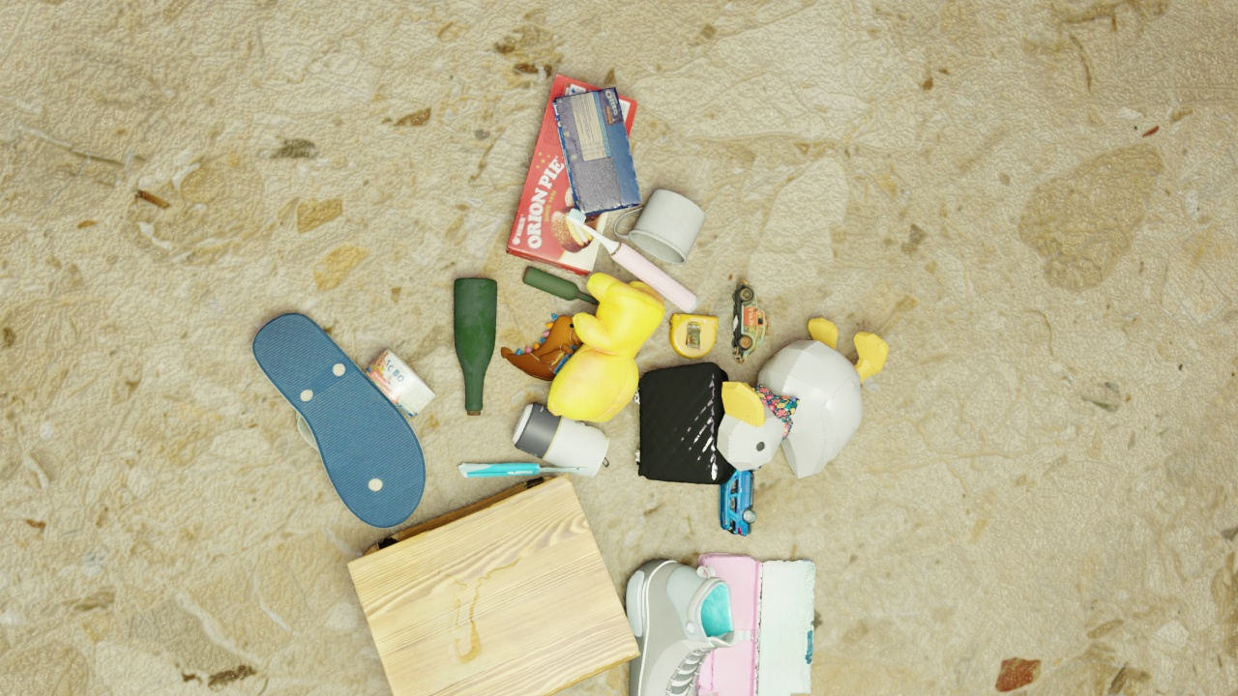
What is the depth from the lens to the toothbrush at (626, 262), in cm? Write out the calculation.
Edge pixels: (567, 213), (695, 307)
Real size parallel to the image plane: about 20.4 cm
Size in pixels = sqrt((695 - 567)^2 + (307 - 213)^2) = 159 px
Focal length: about 890 px
Depth = focal length * real size / size in pixels = 890 * 20.4 / 159 = 114.2 cm
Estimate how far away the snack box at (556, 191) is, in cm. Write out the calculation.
Edge pixels: (598, 87), (548, 264)
Real size parallel to the image plane: about 23.9 cm
Size in pixels = sqrt((598 - 548)^2 + (264 - 87)^2) = 184 px
Depth = focal length * real size / size in pixels = 890 * 23.9 / 184 = 115.6 cm
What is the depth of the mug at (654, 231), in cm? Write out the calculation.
Edge pixels: (616, 221), (687, 257)
Real size parallel to the image plane: about 10.4 cm
Size in pixels = sqrt((687 - 616)^2 + (257 - 221)^2) = 80 px
Depth = focal length * real size / size in pixels = 890 * 10.4 / 80 = 115.7 cm
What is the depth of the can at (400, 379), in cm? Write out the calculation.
Edge pixels: (374, 359), (424, 408)
Real size parallel to the image plane: about 8.6 cm
Size in pixels = sqrt((424 - 374)^2 + (408 - 359)^2) = 70 px
Depth = focal length * real size / size in pixels = 890 * 8.6 / 70 = 109.3 cm
